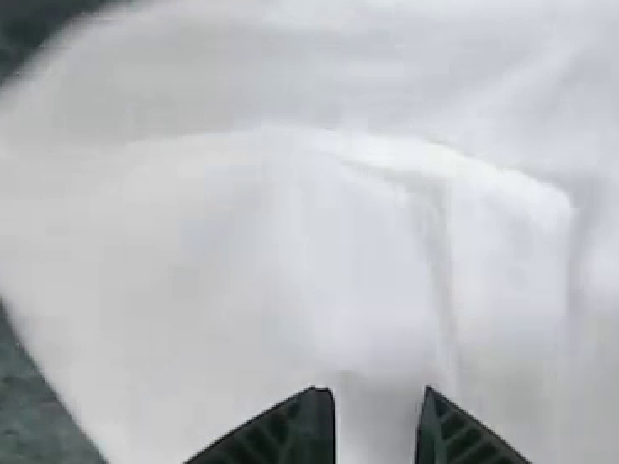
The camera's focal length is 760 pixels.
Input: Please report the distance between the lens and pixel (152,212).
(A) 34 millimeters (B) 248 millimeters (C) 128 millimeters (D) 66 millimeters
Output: (C)
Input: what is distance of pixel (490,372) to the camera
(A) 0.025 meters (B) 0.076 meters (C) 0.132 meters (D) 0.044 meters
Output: (C)
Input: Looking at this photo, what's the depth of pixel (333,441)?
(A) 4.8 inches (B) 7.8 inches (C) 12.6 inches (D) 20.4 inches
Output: (A)
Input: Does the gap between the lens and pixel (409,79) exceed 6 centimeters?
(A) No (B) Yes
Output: (B)
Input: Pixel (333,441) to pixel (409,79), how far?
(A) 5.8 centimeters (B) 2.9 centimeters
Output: (A)
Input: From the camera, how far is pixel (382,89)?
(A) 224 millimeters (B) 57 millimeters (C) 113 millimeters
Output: (C)
